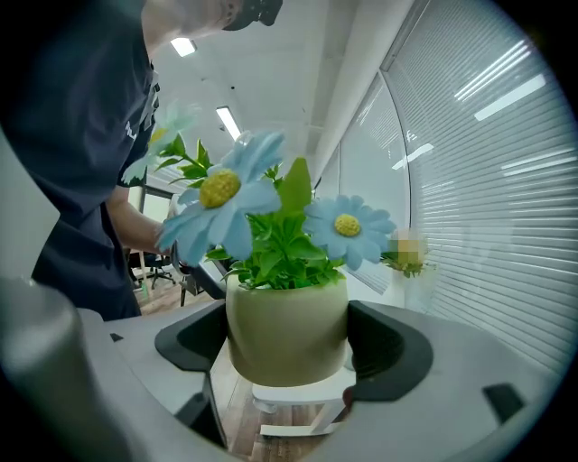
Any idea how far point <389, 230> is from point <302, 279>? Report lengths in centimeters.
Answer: 6.3 centimeters.
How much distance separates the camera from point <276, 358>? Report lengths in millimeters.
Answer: 70 millimeters.
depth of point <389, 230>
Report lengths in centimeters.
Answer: 7.7 centimeters.
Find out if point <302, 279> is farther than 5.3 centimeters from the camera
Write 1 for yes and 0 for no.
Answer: 1
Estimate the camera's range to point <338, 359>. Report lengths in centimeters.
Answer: 8.0 centimeters.
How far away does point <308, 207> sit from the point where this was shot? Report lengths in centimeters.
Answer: 8.1 centimeters.
